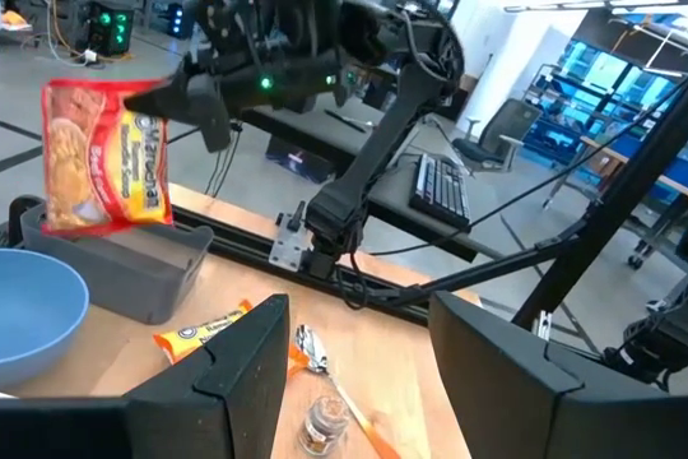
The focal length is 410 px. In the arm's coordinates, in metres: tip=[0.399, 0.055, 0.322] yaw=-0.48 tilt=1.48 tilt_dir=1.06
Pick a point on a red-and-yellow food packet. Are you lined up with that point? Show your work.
Red-and-yellow food packet: pixel (98, 152)
Spot straight below the gripper: below the picture
Offset right in the picture ≈ -0.194 m
Offset up in the picture ≈ 0.289 m
Picture right, in the arm's axes = (cos(yaw), sin(yaw)) = (cos(-0.48), sin(-0.48)) = (0.887, -0.462)
Picture up, in the arm's axes = (-sin(yaw), cos(yaw)) = (0.462, 0.887)
Move = offset right × picture right + offset up × picture up = -0.194 × (0.887, -0.462) + 0.289 × (0.462, 0.887) = (-0.039, 0.346) m
New position = tip + move = (0.399, 0.055) + (-0.039, 0.346) = (0.360, 0.401) m
Distance to move = √((-0.039)² + 0.346²) = 0.348 m
Lined up (within 0.02 m)? 0.348 ≥ 0.02, so no
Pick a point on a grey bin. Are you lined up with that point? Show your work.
Grey bin: pixel (131, 267)
Spot straight below the gripper: below the picture
Offset right in the picture ≈ -0.152 m
Offset up in the picture ≈ 0.310 m
Picture right, in the arm's axes = (cos(yaw), sin(yaw)) = (cos(-0.48), sin(-0.48)) = (0.887, -0.462)
Picture up, in the arm's axes = (-sin(yaw), cos(yaw)) = (0.462, 0.887)
Move = offset right × picture right + offset up × picture up = -0.152 × (0.887, -0.462) + 0.310 × (0.462, 0.887) = (0.008, 0.345) m
New position = tip + move = (0.399, 0.055) + (0.008, 0.345) = (0.407, 0.400) m
Distance to move = √(0.008² + 0.345²) = 0.345 m
Lined up (within 0.02 m)? 0.345 ≥ 0.02, so no
